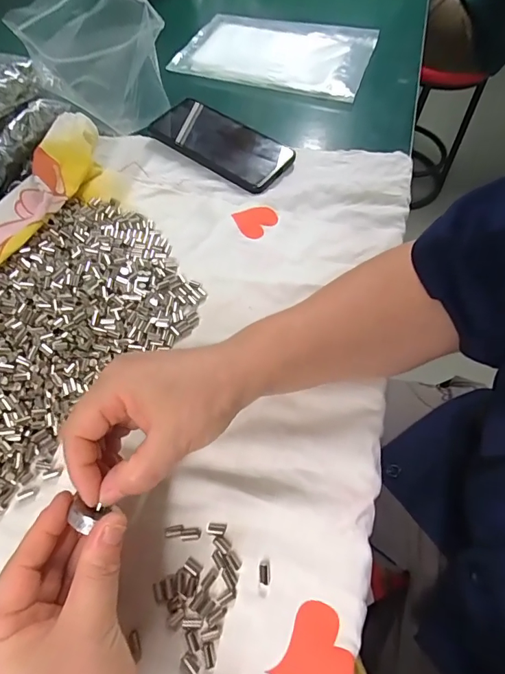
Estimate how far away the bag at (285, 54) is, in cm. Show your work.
Edge pixels: (179, 51), (365, 71)
Physical size ≈ 26.8 cm
Size in the image = √((365 − 179)² + (71 − 51)²) = 187 px
Focal length ≈ 430 px
Distance from the camera = focal length × physical size ÷ size in the image = 430 × 26.8 ÷ 187 = 61.6 cm
